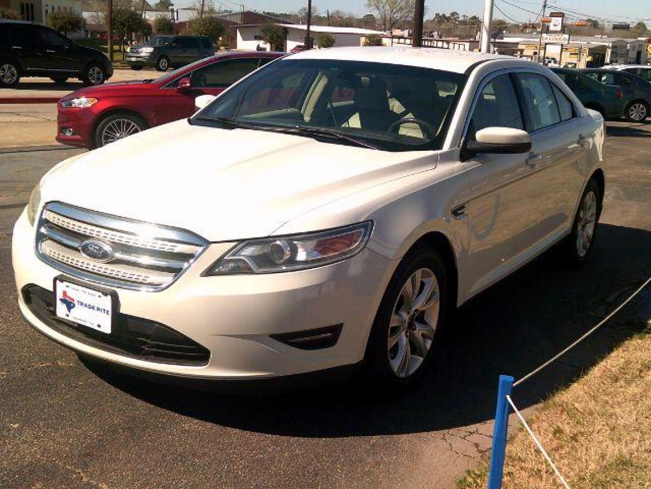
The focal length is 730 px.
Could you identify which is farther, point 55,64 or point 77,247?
point 55,64

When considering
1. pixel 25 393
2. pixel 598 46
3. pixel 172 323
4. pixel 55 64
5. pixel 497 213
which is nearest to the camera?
pixel 172 323

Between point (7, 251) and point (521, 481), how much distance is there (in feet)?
14.6

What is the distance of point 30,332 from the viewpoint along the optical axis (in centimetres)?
427

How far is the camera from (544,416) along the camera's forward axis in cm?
354

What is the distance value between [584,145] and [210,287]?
387cm

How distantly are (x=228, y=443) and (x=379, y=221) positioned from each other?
3.90 ft

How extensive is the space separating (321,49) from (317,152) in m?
1.51

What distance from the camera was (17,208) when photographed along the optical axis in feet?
23.4

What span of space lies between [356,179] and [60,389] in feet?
5.86

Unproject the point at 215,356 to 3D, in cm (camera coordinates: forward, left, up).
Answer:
(302, 45, -46)

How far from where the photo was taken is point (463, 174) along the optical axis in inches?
155

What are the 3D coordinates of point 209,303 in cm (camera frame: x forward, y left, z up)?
(294, 47, -24)

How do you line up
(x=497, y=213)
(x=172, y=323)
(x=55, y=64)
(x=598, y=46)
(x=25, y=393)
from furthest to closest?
(x=598, y=46) → (x=55, y=64) → (x=497, y=213) → (x=25, y=393) → (x=172, y=323)

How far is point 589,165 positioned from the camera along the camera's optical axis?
5.88 metres

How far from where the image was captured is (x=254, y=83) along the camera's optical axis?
504 cm

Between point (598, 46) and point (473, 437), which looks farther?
point (598, 46)

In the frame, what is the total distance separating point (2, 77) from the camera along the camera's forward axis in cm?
2197

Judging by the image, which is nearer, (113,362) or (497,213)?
(113,362)

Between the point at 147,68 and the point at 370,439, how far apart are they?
37.8 metres

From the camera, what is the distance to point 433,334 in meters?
3.86

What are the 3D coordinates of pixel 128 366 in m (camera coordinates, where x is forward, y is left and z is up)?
(3.12, 0.84, -0.52)

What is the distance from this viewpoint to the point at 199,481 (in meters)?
2.94
